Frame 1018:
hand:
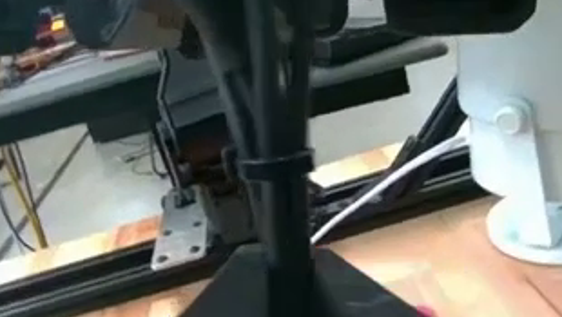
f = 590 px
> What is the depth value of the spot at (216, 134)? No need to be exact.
Depth: 46 centimetres.
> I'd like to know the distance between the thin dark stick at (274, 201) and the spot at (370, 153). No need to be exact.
Close to 56 centimetres.
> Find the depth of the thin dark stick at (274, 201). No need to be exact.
Roughly 9 centimetres from the viewpoint.
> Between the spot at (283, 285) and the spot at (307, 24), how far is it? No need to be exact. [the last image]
Straight line: 4 centimetres.
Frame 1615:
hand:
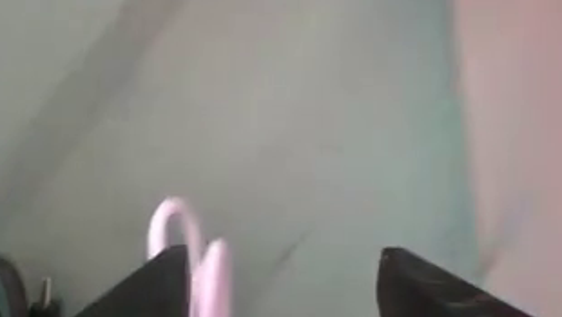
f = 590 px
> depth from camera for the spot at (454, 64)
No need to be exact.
Roughly 18 centimetres from the viewpoint.
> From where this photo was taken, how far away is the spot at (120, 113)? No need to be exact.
Roughly 15 centimetres from the viewpoint.
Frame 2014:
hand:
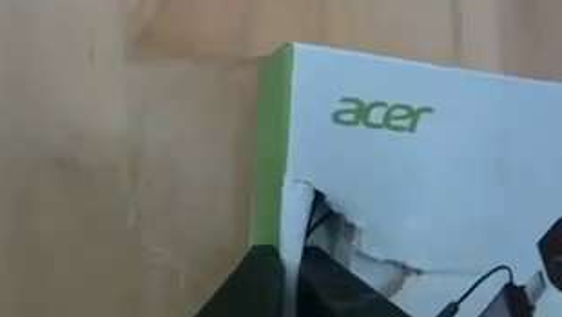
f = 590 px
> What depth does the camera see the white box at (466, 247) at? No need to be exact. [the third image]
Around 11 centimetres.
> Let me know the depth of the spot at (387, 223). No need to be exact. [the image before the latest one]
It's roughly 17 centimetres from the lens.
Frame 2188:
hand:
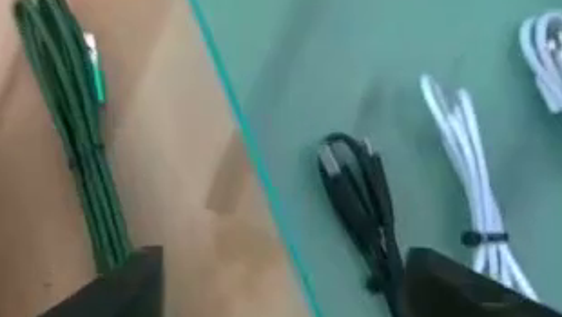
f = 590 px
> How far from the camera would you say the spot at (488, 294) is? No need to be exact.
About 9 centimetres.
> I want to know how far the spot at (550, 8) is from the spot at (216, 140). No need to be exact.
roughly 16 centimetres
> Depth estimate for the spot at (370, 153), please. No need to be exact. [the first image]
Maybe 65 centimetres.
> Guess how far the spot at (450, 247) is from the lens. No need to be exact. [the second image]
It's 18 centimetres away.
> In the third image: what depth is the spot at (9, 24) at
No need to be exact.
About 11 centimetres from the camera.
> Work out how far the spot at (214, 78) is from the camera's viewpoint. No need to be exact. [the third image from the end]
I'd estimate 16 centimetres.
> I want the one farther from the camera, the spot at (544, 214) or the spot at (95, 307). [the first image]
The spot at (95, 307), by depth.
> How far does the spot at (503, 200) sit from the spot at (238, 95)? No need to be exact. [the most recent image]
The distance is about 12 centimetres.
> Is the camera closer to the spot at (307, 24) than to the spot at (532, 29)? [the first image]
yes
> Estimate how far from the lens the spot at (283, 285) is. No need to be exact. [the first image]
9 centimetres or so.
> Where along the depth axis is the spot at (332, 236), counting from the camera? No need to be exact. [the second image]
Estimated at 16 centimetres.
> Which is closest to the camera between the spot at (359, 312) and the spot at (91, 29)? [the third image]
The closer one is the spot at (359, 312).
